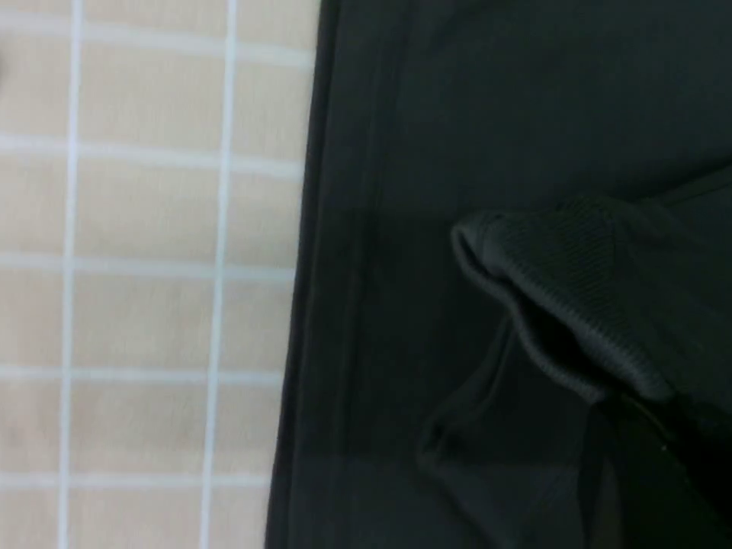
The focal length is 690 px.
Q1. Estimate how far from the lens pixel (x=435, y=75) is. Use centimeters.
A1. Looks like 24.3cm.

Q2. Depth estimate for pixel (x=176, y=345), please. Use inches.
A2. Looks like 9.5in.

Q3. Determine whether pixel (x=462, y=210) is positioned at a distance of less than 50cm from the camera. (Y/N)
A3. Y

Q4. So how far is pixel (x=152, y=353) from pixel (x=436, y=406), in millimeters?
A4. Close to 107mm.

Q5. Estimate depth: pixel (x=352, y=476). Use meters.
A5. Maybe 0.259m.

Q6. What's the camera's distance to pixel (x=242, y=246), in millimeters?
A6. Around 241mm.

